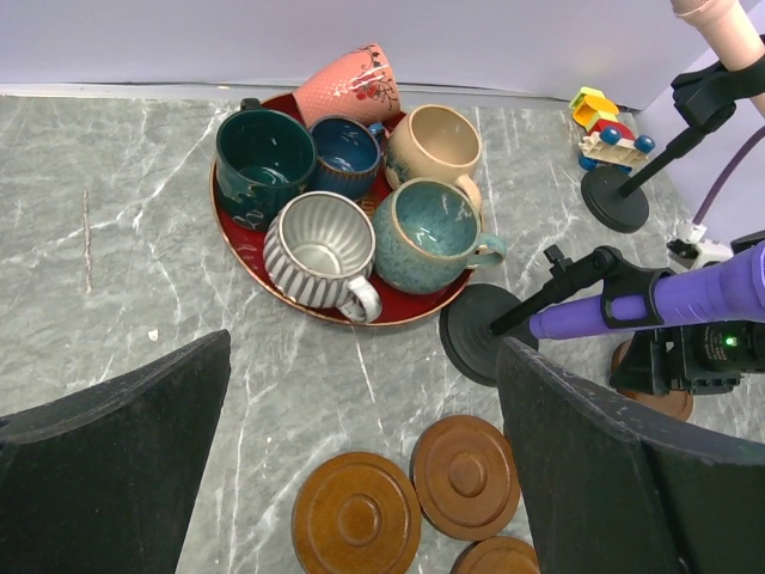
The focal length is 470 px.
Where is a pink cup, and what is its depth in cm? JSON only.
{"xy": [356, 89], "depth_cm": 48.9}
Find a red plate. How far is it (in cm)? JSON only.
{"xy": [402, 307], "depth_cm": 48.1}
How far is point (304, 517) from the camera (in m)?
0.371
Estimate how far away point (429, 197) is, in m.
0.472
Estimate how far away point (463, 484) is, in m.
0.428
